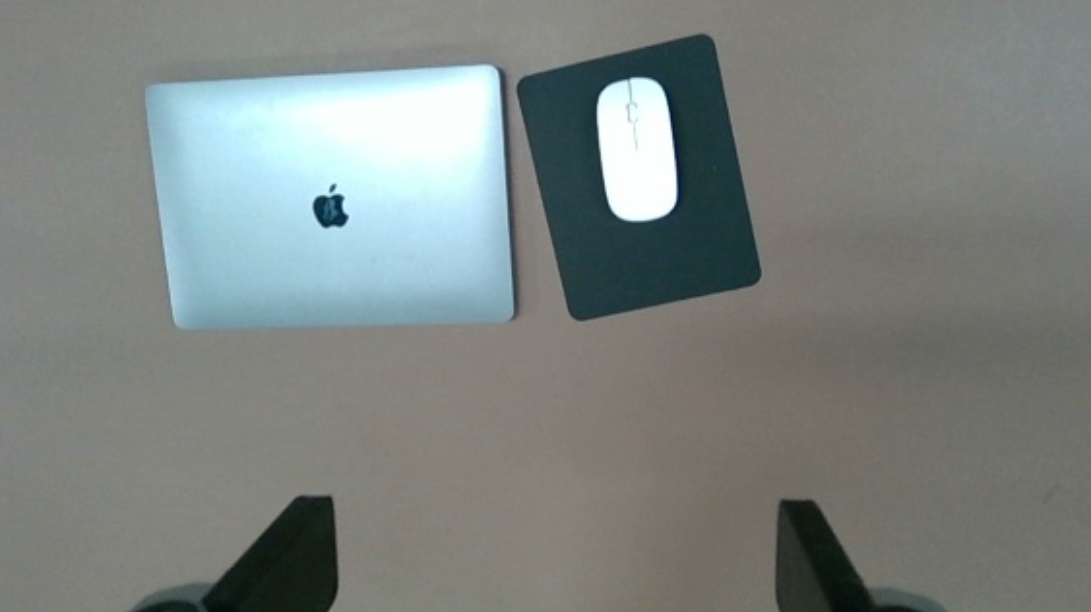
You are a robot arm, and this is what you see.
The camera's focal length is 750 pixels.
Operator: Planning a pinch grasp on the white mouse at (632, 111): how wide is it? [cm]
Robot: 5.6
